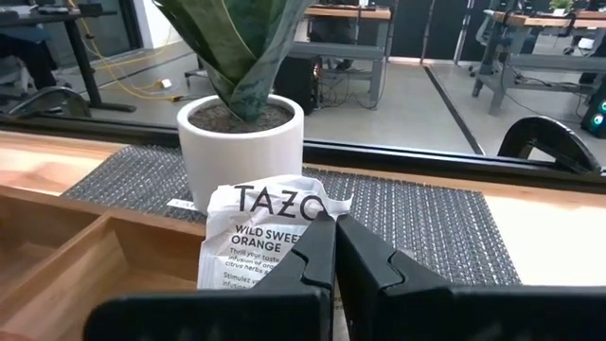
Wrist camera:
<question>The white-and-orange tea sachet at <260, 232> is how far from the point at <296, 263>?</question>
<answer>Looks like 0.04 meters.</answer>
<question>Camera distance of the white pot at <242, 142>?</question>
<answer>Roughly 0.20 meters.</answer>
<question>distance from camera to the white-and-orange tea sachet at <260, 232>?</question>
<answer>Its depth is about 0.11 meters.</answer>
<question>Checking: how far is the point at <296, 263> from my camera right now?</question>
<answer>0.07 meters from the camera.</answer>
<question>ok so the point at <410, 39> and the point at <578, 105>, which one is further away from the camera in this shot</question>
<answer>Looks like the point at <410, 39>.</answer>
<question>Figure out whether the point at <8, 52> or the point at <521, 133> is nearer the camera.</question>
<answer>Should be the point at <521, 133>.</answer>
